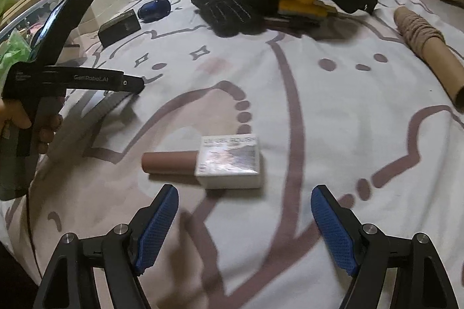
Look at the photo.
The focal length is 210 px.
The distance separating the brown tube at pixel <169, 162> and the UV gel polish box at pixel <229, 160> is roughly 1.7 inches.
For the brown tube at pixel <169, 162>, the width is 0.6 inches.
